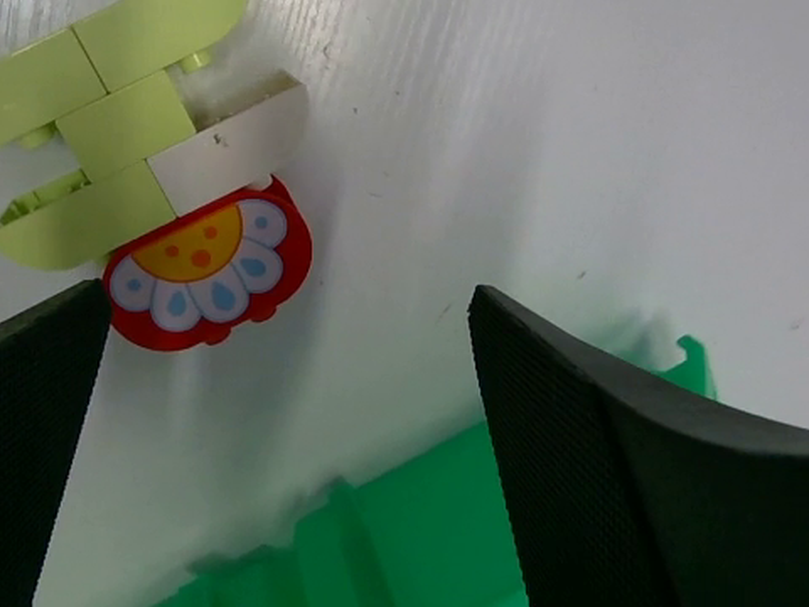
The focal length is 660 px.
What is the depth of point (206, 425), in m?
0.243
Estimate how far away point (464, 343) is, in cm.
25.4
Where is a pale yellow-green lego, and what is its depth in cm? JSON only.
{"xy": [139, 120], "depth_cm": 17.2}
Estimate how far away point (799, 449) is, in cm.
6.2
